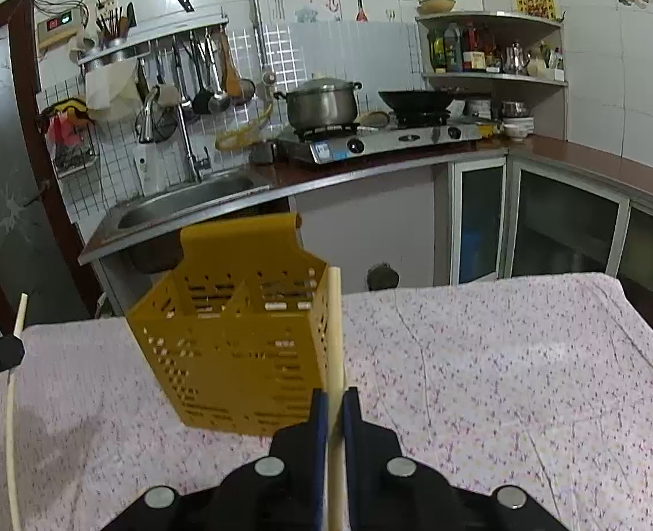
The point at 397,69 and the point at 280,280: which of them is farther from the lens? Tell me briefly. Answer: It would be the point at 397,69.
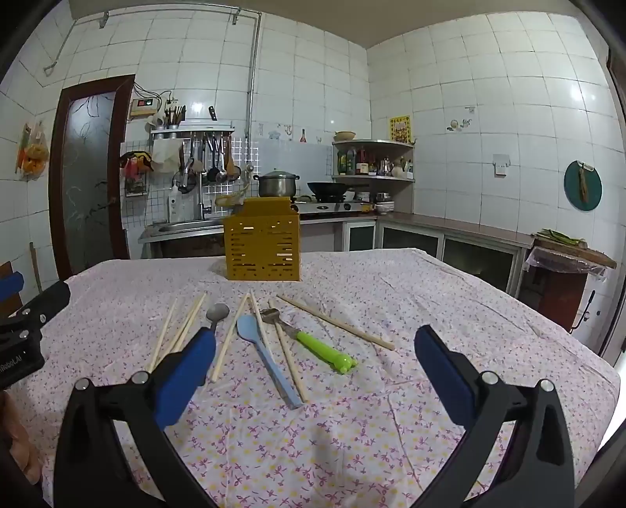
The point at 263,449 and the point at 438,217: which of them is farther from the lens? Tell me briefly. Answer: It would be the point at 438,217.
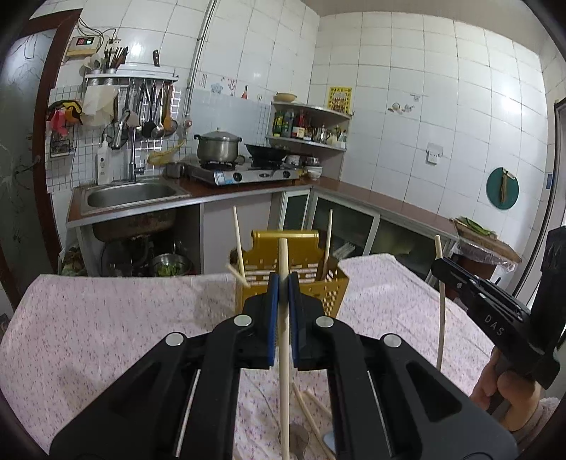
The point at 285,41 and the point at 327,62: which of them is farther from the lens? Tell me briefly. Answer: It would be the point at 327,62.
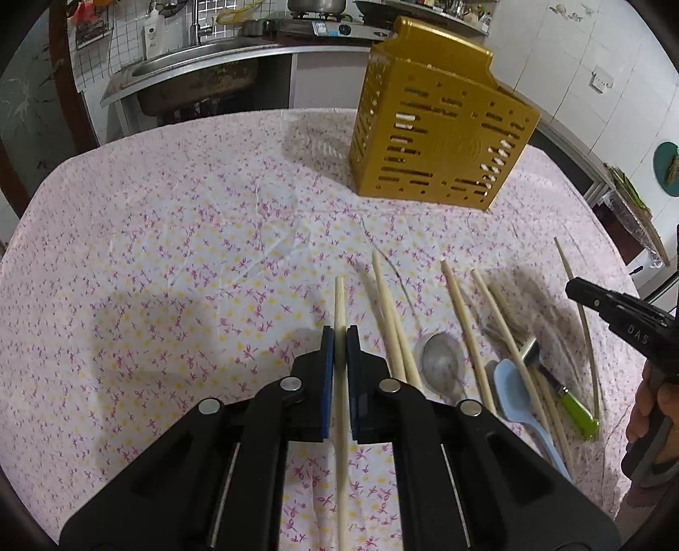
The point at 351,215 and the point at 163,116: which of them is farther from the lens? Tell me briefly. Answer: It would be the point at 163,116.
